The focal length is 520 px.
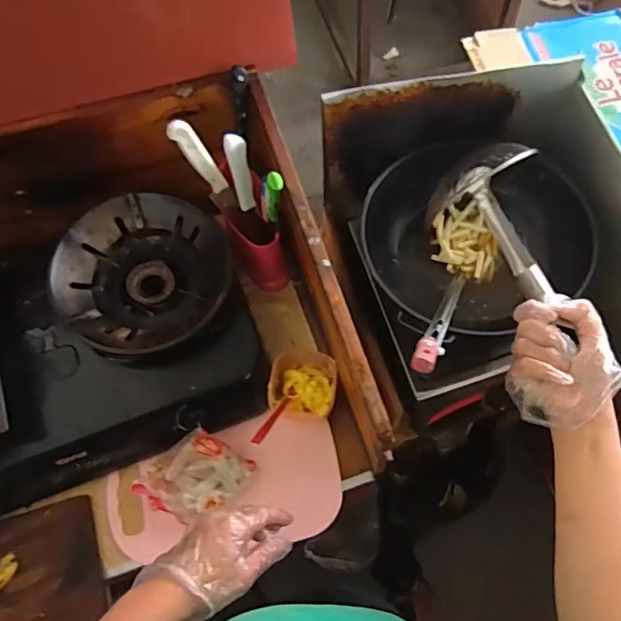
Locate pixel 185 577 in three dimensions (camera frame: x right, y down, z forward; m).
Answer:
(-0.112, 0.243, 0.465)

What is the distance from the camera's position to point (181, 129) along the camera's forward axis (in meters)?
0.697

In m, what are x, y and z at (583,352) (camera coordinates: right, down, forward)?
(0.260, 0.040, 0.464)

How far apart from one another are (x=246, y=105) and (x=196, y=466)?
1.714 ft

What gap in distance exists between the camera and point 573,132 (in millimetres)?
743

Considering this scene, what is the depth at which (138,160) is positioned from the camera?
82.7 cm

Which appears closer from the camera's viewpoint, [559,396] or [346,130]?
[559,396]

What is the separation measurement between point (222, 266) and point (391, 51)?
176.2cm

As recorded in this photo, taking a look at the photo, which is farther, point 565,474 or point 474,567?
point 474,567

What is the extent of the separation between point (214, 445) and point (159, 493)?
0.108 m

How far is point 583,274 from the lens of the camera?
2.276 feet

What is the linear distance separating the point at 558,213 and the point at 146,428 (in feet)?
2.255

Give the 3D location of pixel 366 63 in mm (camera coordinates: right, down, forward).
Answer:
(211, -878, 1938)

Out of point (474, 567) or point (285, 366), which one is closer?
point (285, 366)

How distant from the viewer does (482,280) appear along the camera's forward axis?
30.91 inches

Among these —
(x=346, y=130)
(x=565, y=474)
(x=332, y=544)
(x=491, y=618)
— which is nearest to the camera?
(x=565, y=474)

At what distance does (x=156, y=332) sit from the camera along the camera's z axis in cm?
78.5

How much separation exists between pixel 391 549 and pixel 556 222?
73.1cm

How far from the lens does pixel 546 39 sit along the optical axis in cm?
114.8

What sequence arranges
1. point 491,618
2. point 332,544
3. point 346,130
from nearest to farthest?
point 346,130, point 332,544, point 491,618

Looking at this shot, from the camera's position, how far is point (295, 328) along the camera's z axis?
904 millimetres

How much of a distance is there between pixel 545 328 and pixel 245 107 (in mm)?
535

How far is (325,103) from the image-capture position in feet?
2.350
